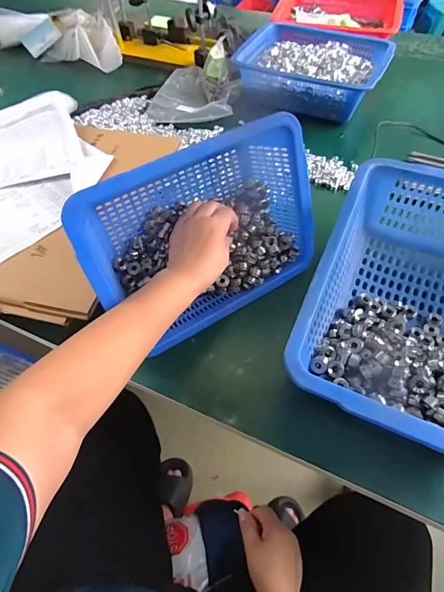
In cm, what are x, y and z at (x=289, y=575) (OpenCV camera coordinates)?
(8.3, 34.6, 43.9)

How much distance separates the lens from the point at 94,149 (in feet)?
2.13

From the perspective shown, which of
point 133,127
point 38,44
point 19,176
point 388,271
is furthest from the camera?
point 38,44

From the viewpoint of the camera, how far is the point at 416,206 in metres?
0.51

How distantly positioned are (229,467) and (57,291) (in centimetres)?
79.3

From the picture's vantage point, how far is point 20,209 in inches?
22.00

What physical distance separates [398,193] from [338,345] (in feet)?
0.81

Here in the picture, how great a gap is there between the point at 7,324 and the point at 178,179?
1.110 ft

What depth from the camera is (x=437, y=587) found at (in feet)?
3.60

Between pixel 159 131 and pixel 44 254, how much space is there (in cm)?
39.6

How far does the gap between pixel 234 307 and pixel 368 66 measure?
66.2 centimetres

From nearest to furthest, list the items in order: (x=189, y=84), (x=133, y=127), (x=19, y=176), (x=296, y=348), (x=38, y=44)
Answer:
(x=296, y=348) < (x=19, y=176) < (x=133, y=127) < (x=189, y=84) < (x=38, y=44)

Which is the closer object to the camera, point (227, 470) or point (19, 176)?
point (19, 176)

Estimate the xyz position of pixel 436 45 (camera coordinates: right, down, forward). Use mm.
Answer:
(595, -696, 984)

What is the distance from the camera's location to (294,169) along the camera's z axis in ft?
1.54

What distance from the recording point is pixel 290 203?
0.53 meters

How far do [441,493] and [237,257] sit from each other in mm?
374

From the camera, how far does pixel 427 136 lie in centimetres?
71.1

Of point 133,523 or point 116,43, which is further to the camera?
point 116,43

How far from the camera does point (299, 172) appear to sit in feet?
1.53

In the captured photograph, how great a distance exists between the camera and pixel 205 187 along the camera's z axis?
0.52 meters

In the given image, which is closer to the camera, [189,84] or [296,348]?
[296,348]

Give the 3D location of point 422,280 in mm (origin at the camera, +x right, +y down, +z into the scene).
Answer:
(297, -24, 525)
